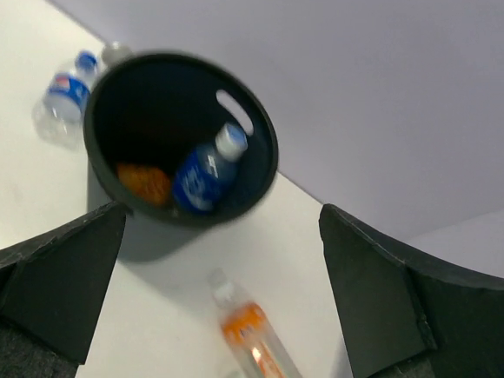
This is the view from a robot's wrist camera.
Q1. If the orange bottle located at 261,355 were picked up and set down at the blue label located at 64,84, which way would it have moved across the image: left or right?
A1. left

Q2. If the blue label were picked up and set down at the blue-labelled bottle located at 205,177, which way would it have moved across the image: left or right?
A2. right

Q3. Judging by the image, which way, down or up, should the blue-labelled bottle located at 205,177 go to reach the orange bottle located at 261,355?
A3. down

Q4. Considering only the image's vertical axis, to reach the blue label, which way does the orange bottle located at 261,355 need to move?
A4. up

